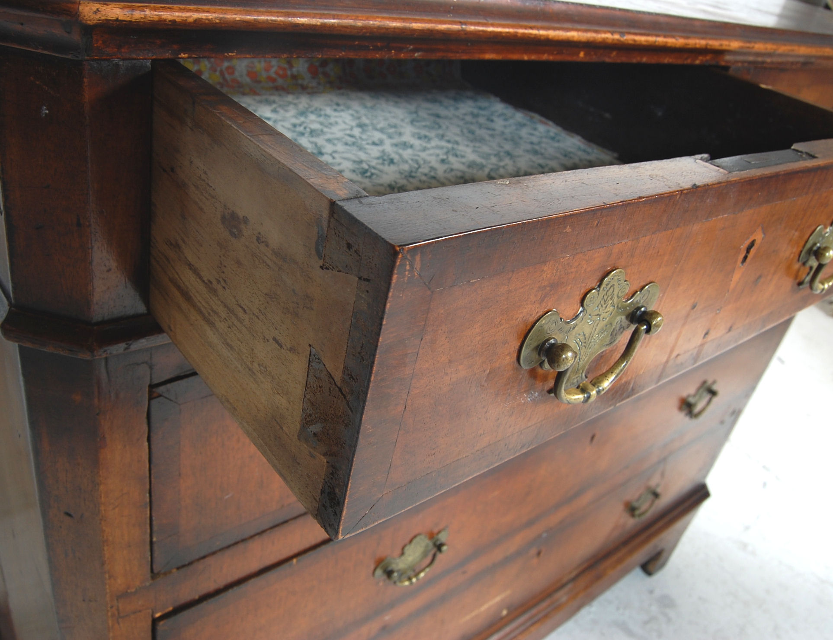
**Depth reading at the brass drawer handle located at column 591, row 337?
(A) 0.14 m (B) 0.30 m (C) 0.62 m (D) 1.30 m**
C

